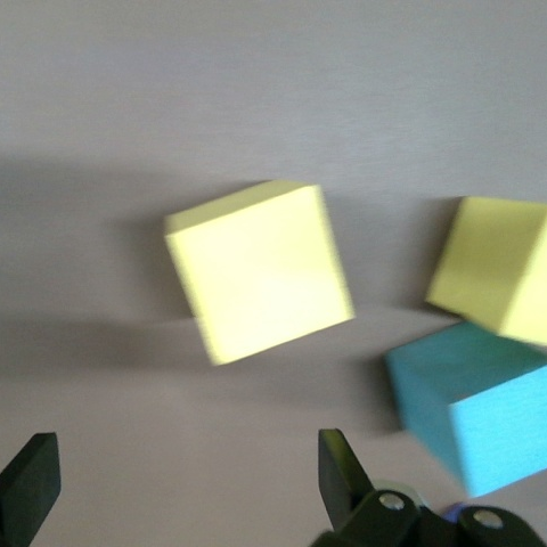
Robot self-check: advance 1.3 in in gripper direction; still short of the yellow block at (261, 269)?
no
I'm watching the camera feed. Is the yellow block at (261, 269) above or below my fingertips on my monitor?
above
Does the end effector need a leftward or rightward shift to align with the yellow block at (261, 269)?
right
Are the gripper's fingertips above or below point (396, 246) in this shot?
below
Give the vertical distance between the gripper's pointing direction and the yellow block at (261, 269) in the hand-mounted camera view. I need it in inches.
2.4 up
